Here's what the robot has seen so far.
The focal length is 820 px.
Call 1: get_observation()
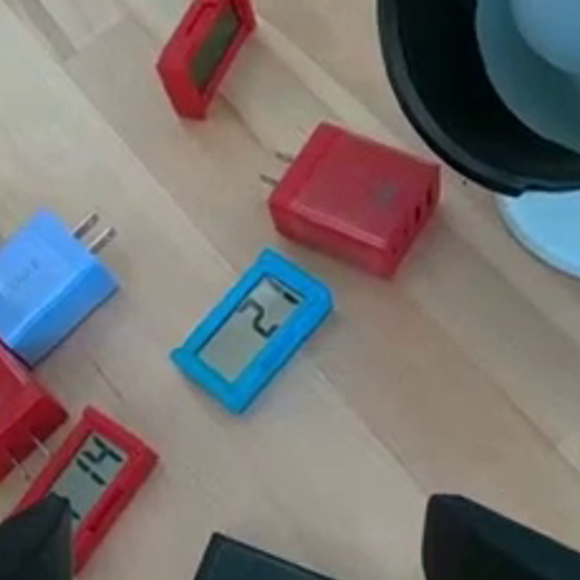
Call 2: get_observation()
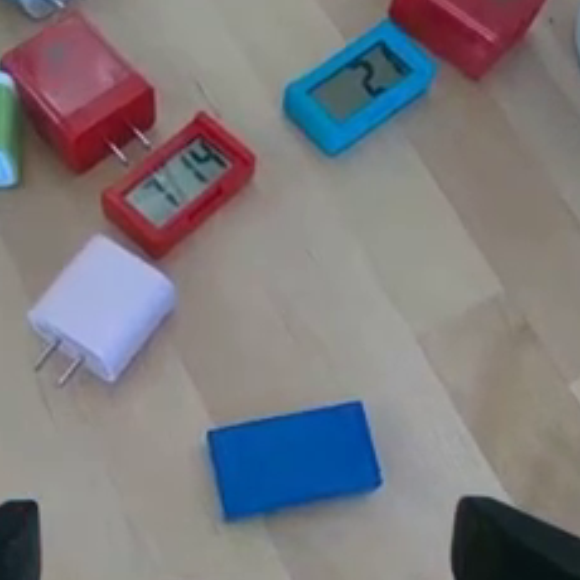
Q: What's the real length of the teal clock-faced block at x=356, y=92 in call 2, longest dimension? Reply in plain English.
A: The true length of the teal clock-faced block at x=356, y=92 in call 2, not its pixel size, is 2.8 inches.
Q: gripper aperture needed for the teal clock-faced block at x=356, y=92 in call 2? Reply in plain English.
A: The teal clock-faced block at x=356, y=92 in call 2 is roughly 1.5 inches across.
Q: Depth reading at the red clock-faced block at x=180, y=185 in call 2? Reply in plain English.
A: From the look of it, the red clock-faced block at x=180, y=185 in call 2 is 14.0 inches from the camera.
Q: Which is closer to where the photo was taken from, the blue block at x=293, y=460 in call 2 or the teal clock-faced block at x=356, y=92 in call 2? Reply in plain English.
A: When the blue block at x=293, y=460 in call 2 and the teal clock-faced block at x=356, y=92 in call 2 are compared by distance to the camera, the closer is the blue block.
